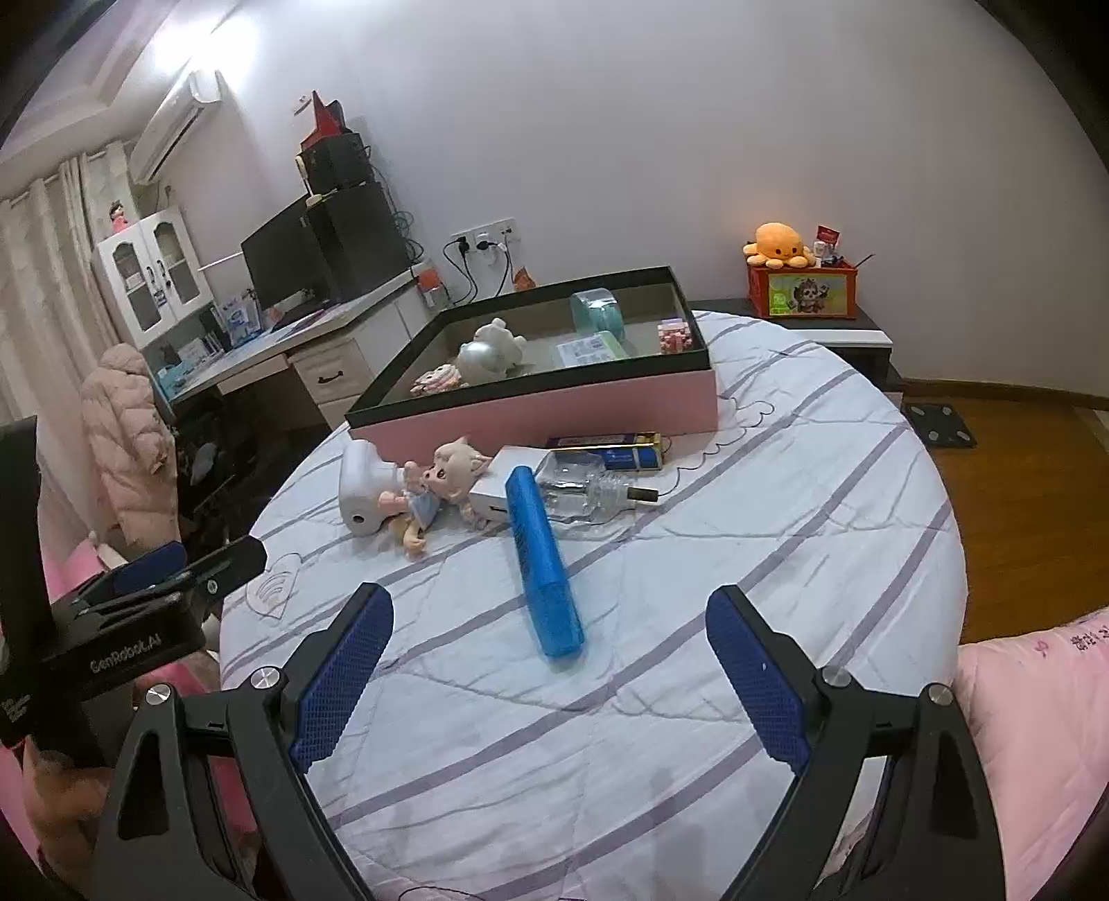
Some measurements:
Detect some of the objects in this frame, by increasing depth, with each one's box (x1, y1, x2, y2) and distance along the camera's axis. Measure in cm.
1. blue battery pack: [506, 466, 584, 658]; 18.3 cm
2. clear glass bottle: [536, 452, 658, 522]; 25.4 cm
3. white small box: [469, 446, 550, 523]; 26.0 cm
4. pink open box: [347, 268, 717, 462]; 26.6 cm
5. small doll figurine: [378, 437, 491, 556]; 26.9 cm
6. white bear figurine: [455, 318, 527, 385]; 38.6 cm
7. orange octopus plush: [744, 222, 817, 269]; 93.8 cm
8. black computer monitor: [242, 195, 329, 309]; 133.5 cm

